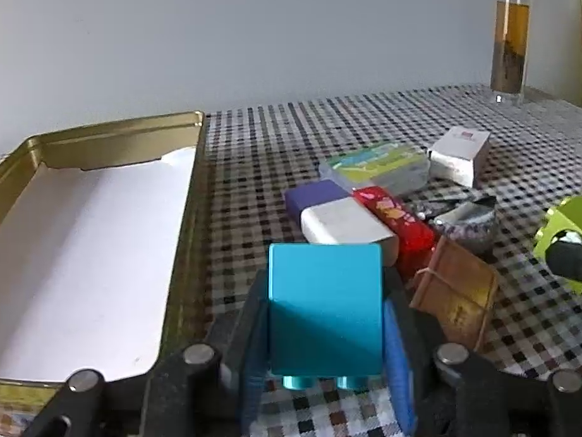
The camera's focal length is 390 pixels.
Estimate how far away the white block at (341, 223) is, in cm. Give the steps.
Physical size ≈ 5.6 cm
Edges: (303, 211), (398, 241)
Apparent size = sqrt((398 - 303)^2 + (241 - 211)^2) = 100 px
Distance from the camera = focal length * physical size / apparent size = 390 * 5.6 / 100 = 21.8 cm
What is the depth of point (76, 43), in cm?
42.3
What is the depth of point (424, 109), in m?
0.503
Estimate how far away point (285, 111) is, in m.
0.503
